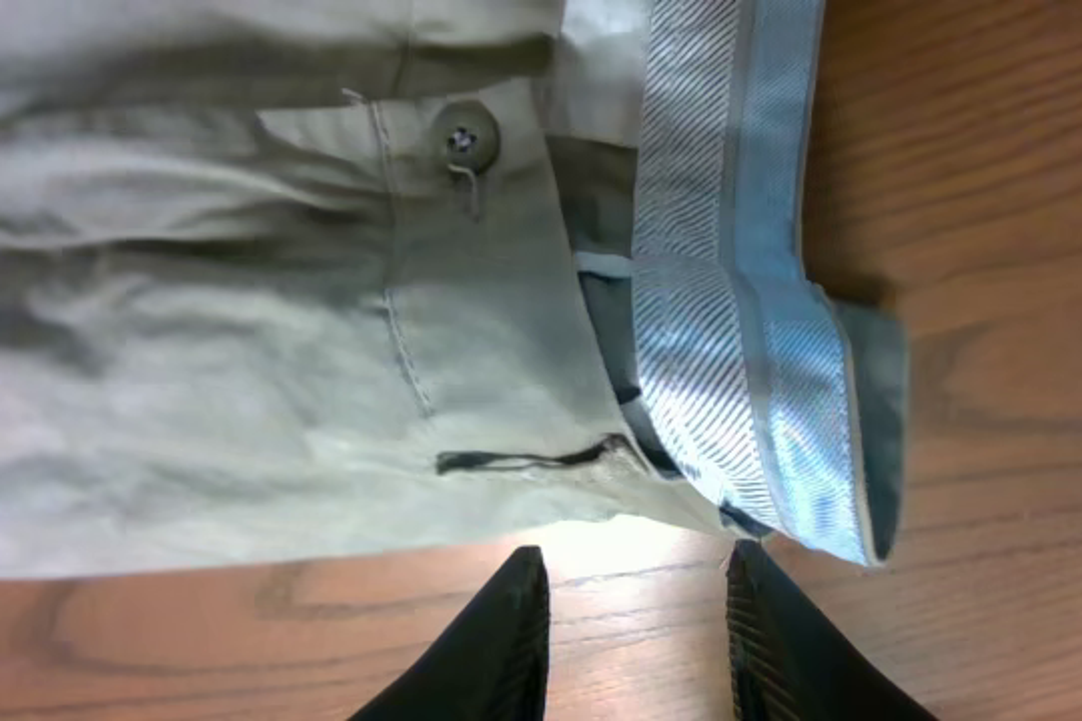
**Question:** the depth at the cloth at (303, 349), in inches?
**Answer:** That's 7.0 inches.

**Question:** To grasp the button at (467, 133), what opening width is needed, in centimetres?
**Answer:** Close to 1.6 centimetres.

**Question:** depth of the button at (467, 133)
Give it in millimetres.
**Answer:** Estimated at 166 millimetres.

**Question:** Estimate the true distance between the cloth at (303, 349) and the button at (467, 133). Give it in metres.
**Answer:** Around 0.075 metres.

